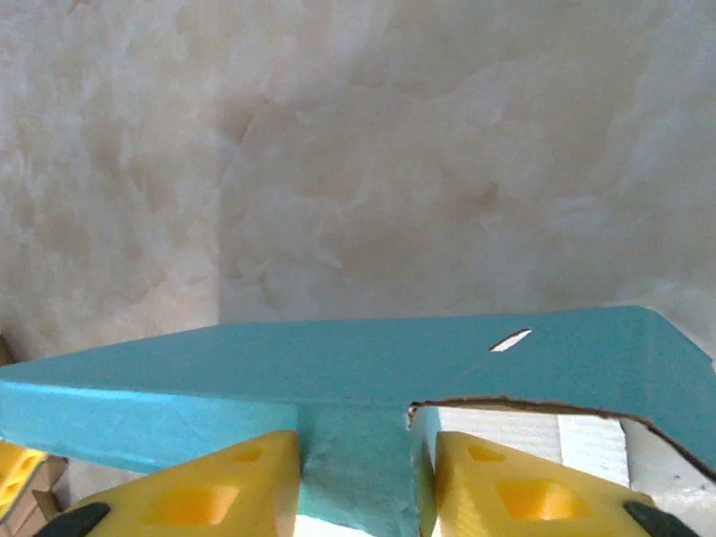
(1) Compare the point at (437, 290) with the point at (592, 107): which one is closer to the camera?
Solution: the point at (592, 107)
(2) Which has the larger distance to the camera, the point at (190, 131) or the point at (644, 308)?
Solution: the point at (190, 131)
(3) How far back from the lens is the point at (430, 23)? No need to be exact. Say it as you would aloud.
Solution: one hundred ninety-six millimetres
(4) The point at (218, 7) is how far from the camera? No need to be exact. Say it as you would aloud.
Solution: two hundred fifty-five millimetres
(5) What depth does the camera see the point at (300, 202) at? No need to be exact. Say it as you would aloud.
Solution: two hundred forty-five millimetres
